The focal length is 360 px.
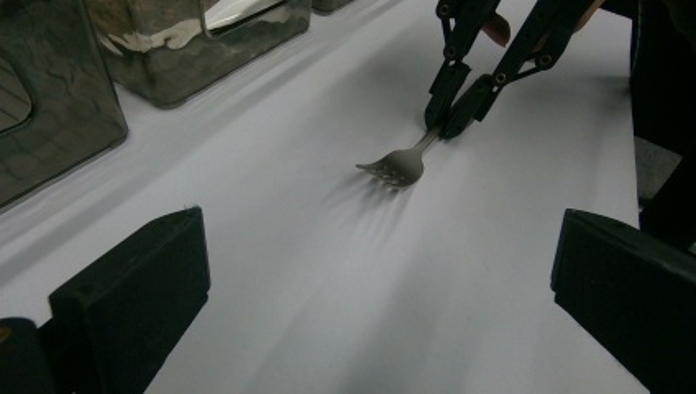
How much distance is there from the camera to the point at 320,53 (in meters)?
0.273

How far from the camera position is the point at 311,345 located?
0.136 meters

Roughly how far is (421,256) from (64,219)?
6.26 inches

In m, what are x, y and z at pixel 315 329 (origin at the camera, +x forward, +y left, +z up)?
(0.140, 0.013, -0.052)

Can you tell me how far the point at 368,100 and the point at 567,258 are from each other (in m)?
0.186

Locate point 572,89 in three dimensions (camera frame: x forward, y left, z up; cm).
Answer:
(30.6, -19.3, 9.3)

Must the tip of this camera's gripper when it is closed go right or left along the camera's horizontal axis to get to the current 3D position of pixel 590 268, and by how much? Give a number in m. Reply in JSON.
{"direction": "right", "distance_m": 0.041}

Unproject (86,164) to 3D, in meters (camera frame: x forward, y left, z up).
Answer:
(0.171, 0.127, 0.016)

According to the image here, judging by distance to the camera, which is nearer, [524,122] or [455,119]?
[455,119]

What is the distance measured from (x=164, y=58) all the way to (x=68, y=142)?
0.061 meters

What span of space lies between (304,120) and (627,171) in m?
0.222

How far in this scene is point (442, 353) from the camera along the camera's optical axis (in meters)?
0.142

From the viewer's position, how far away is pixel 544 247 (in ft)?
0.611

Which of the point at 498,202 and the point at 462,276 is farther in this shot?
the point at 498,202

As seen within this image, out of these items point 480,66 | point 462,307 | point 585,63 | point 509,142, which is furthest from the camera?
point 585,63

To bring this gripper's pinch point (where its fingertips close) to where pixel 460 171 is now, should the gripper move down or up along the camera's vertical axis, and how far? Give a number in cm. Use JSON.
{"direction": "up", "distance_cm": 2.3}

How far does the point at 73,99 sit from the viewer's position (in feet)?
0.495

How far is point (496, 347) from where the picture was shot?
0.147m

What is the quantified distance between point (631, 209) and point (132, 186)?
0.925ft

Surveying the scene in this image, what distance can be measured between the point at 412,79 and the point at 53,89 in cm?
21.7

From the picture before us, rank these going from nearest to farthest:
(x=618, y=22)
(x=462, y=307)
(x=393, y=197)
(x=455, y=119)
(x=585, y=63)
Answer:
1. (x=462, y=307)
2. (x=393, y=197)
3. (x=455, y=119)
4. (x=585, y=63)
5. (x=618, y=22)

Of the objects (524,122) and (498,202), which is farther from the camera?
(524,122)

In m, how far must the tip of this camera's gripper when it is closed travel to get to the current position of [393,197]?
0.079

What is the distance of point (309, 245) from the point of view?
164mm

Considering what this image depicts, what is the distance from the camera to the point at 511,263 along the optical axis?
0.576 feet

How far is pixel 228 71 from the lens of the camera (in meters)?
0.229

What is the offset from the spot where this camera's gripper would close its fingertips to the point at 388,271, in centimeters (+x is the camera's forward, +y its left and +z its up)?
(4.8, -0.8, -2.6)
